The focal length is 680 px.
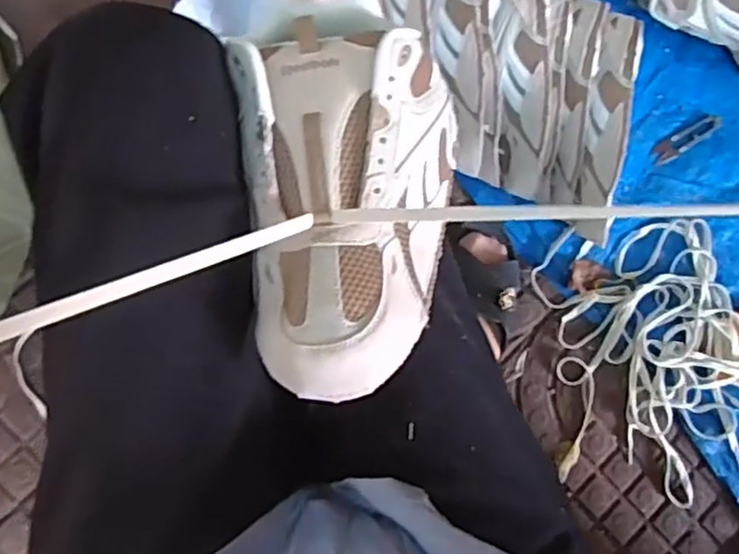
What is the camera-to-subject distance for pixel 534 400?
2.549 ft

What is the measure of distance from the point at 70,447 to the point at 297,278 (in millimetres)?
147

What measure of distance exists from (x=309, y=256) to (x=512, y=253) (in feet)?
1.419

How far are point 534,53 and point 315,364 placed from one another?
431 mm

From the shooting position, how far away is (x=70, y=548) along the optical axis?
0.376 m

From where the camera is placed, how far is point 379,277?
0.378 m

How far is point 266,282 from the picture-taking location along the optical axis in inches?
15.57

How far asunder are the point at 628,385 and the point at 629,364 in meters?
0.024

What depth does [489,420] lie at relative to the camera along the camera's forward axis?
0.412 meters

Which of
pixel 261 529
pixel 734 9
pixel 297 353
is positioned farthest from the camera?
pixel 734 9

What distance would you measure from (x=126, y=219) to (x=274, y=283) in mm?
85

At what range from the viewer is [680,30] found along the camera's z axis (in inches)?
31.03

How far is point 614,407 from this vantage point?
77.6cm

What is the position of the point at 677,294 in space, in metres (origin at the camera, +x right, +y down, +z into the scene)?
(0.363, 0.020, 0.777)

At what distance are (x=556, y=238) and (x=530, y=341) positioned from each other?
0.405 ft

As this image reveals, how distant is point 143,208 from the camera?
14.04 inches

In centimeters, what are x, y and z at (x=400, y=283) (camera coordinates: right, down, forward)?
(1.9, 0.3, 38.6)

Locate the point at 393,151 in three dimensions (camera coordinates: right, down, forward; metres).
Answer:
(0.016, -0.073, 0.390)

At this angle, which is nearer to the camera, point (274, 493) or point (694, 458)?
point (274, 493)

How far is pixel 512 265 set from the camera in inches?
29.06

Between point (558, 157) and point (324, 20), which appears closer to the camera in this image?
point (324, 20)

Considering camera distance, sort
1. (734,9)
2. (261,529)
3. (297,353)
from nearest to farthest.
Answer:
(297,353)
(261,529)
(734,9)

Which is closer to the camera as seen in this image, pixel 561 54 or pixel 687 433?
pixel 561 54
